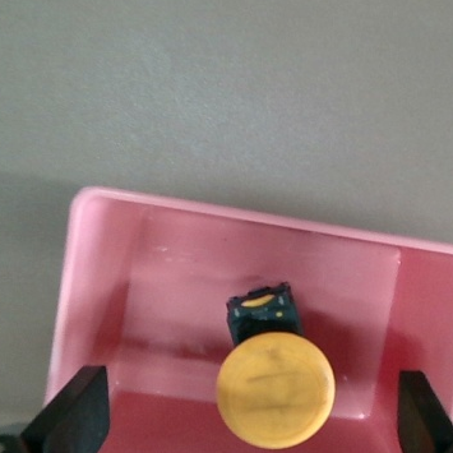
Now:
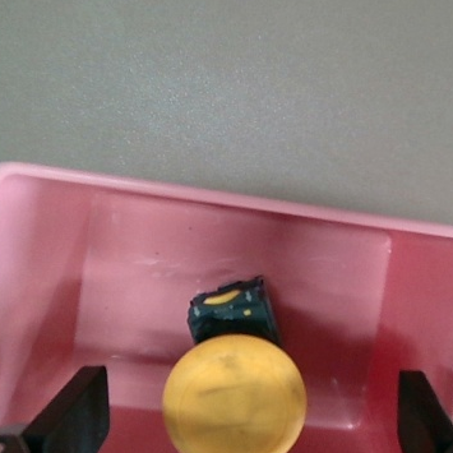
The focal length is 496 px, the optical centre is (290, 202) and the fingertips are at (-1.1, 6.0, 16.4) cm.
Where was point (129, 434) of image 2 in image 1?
[169, 418]
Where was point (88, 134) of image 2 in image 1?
[137, 155]
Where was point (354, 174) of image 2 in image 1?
[368, 194]
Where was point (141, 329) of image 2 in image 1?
[179, 326]
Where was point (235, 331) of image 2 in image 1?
[273, 329]
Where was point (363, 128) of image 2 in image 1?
[377, 154]
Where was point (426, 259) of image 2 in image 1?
[431, 272]
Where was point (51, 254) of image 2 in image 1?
[111, 260]
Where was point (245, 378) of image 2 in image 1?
[286, 368]
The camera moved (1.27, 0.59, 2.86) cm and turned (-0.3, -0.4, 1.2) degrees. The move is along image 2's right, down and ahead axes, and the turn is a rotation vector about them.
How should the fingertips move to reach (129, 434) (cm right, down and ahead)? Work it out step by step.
Same point in image 1: (169, 418)
Lens distortion: small
Without the rotation = (169, 418) rotated by (0.3, 0.4, -1.2) degrees = (177, 417)
Shift in x = 177 − 129 = 48 px
Pixels from centre = 177 − 290 = -113 px
Depth = (focal length × move right − pixels from centre × move ahead) ÷ shift = (496 × 1.27 − (-113) × 2.86) ÷ 48 = (629.92 − (-323.18)) ÷ 48 = 953.1 ÷ 48 = 19.9 cm
Right of the camera = (x − centre x) × depth ÷ focal length = (129 − 290) × 19.9 ÷ 496 = -6.5 cm
Down from the camera = (y − centre y) × depth ÷ focal length = (434 − 202) × 19.9 ÷ 496 = 9.3 cm
Offset = (right, down, depth) − fingertips = (-6.5, 9.3, 19.9) − (-1.1, 6.0, 16.4) = (-5.4, 3.3, 3.5) cm
Is that point where the fingertips would close? no
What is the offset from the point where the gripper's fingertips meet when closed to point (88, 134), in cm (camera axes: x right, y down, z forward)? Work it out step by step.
Same point in image 1: (137, 155)
Lens distortion: small
Without the rotation = (137, 155) rotated by (0.3, 0.4, -1.2) degrees = (140, 156)
Shift in x = 140 − 88 = 52 px
Pixels from centre = 140 − 290 = -150 px
Depth = (focal length × move right − pixels from centre × move ahead) ÷ shift = (496 × 1.27 − (-150) × 2.86) ÷ 52 = (629.92 − (-429)) ÷ 52 = 1058.92 ÷ 52 = 20.4 cm
Right of the camera = (x − centre x) × depth ÷ focal length = (88 − 290) × 20.4 ÷ 496 = -8.3 cm
Down from the camera = (y − centre y) × depth ÷ focal length = (134 − 202) × 20.4 ÷ 496 = -2.8 cm
Offset = (right, down, depth) − fingertips = (-8.3, -2.8, 20.4) − (-1.1, 6.0, 16.4) = (-7.2, -8.8, 4.0) cm
Is that point where the fingertips would close? no
